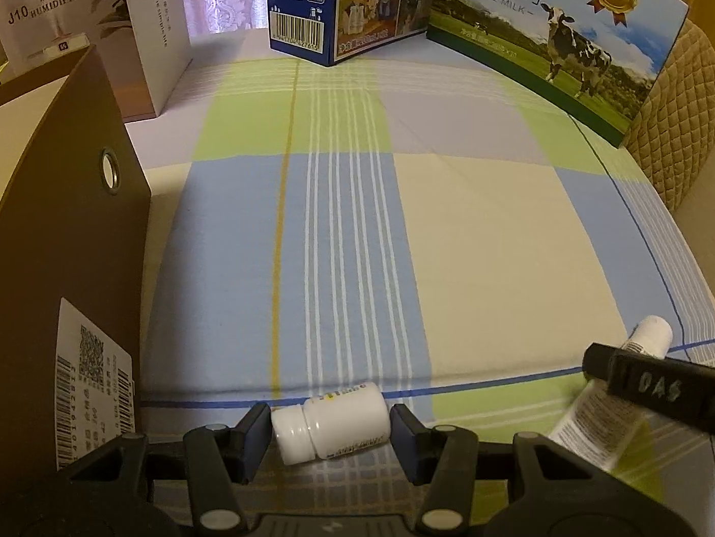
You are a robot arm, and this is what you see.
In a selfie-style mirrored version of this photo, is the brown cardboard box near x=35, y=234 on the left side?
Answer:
no
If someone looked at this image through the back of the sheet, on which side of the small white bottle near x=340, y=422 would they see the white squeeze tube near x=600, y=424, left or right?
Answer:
left
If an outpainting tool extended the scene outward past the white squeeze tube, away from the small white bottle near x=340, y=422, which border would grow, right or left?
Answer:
right
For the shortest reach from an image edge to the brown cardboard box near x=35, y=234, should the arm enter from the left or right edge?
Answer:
left
